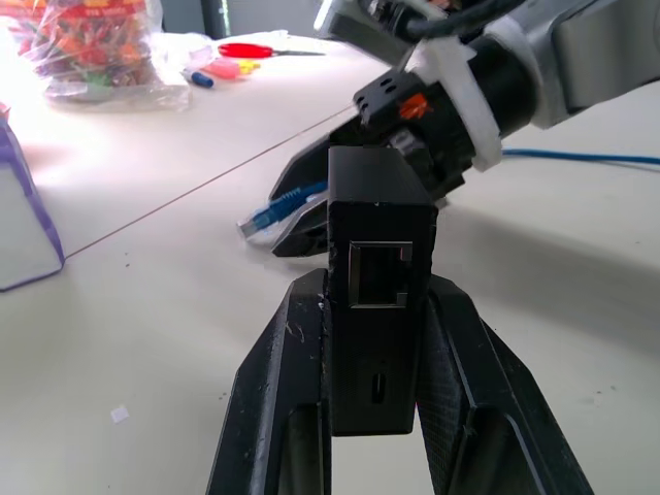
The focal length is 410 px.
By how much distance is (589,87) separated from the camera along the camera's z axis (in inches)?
6.18

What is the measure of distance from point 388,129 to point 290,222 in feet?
0.195

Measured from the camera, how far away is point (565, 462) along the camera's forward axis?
0.180 ft

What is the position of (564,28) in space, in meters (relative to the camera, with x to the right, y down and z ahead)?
(0.088, -0.082, 0.150)

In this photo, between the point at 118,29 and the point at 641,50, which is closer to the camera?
the point at 641,50

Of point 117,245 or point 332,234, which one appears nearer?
point 332,234

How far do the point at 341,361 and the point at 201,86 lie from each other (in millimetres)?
416

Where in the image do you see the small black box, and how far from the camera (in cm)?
(376, 299), 8.0 cm

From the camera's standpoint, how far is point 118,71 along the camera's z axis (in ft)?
1.204

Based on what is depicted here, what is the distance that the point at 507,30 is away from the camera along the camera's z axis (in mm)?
160

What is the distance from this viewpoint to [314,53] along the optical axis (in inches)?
23.46

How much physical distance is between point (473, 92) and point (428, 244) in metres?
0.105

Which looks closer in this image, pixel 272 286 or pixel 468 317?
pixel 468 317

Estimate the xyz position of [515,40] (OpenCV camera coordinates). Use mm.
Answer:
(74, -82, 159)

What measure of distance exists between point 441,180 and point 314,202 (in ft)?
0.179

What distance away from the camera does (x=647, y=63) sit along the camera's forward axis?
0.148m

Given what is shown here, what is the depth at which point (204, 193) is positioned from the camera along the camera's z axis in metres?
0.240

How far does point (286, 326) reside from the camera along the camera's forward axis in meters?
0.071
